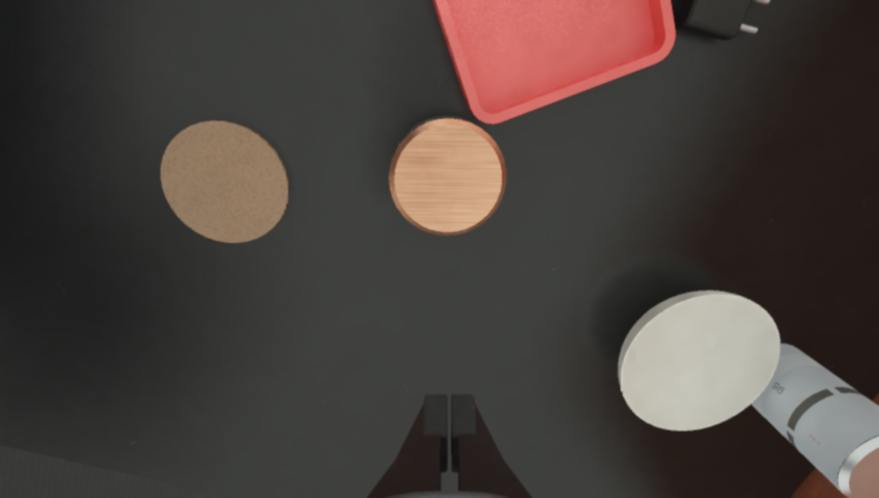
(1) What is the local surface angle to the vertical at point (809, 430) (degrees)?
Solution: 0
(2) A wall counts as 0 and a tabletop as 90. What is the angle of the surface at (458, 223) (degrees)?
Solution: 90
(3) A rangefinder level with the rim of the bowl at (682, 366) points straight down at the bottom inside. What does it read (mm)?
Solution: 39
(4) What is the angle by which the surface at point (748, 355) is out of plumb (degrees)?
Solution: 37
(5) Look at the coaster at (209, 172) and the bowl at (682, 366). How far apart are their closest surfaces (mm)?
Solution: 299
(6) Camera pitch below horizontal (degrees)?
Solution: 69
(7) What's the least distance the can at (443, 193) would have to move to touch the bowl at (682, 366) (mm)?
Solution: 157
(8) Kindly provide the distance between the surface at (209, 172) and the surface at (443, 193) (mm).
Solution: 178
